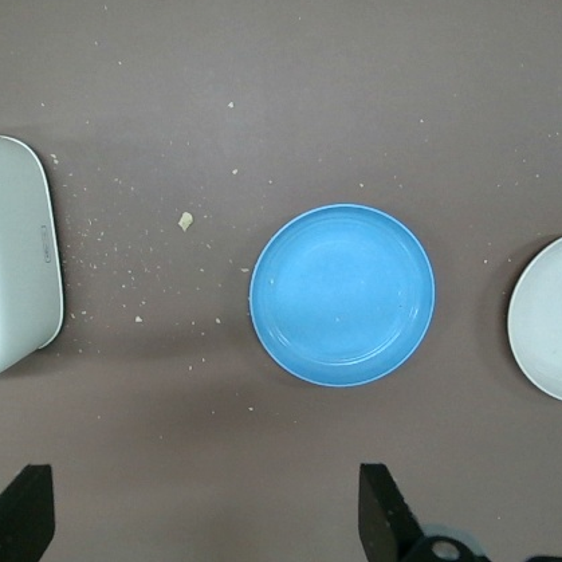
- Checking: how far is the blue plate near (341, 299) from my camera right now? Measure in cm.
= 57.6
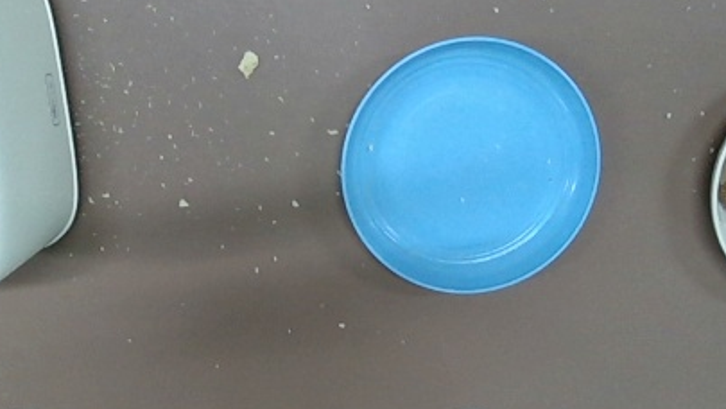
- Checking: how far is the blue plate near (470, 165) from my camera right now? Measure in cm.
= 54.9
